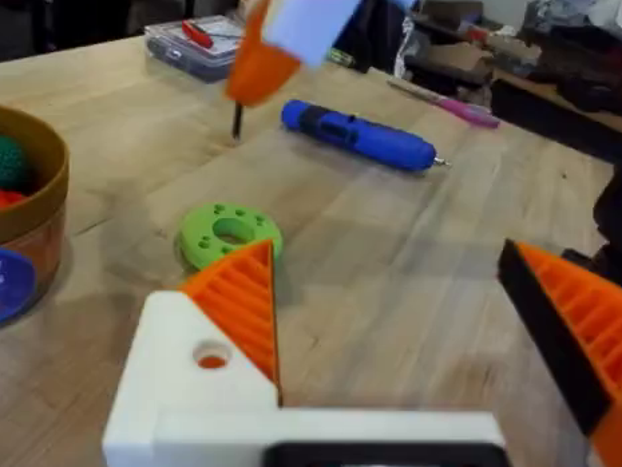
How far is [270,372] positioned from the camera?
11.4 cm

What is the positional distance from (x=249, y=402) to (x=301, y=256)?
34.8cm

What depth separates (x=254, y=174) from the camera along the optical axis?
540 mm

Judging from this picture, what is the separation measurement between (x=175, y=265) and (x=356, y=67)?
679 mm

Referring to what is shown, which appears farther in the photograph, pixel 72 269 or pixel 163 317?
pixel 72 269

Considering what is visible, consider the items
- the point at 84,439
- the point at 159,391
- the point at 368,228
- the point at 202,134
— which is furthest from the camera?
the point at 202,134

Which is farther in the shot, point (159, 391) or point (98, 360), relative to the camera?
point (98, 360)

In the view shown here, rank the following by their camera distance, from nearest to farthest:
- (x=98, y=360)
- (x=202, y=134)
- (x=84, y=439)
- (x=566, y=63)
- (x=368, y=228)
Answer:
(x=84, y=439), (x=98, y=360), (x=368, y=228), (x=202, y=134), (x=566, y=63)

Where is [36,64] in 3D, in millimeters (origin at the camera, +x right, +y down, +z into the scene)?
(-357, -220, 612)

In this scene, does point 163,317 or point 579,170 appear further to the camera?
point 579,170

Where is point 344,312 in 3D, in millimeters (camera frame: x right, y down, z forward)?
(27, 65, 405)

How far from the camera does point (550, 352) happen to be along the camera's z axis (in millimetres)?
144

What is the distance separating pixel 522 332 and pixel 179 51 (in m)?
0.582

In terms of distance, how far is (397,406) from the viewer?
345 millimetres

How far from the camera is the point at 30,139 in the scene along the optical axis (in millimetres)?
331

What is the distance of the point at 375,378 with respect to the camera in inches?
14.13

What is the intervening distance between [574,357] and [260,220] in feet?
1.108

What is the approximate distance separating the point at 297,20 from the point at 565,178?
2.224 ft

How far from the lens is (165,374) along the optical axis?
104 mm

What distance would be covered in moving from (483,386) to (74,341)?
0.301m

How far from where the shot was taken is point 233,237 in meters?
0.437

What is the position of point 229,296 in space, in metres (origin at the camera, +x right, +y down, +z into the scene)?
(-0.023, 0.018, 0.137)

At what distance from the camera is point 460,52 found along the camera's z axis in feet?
5.311
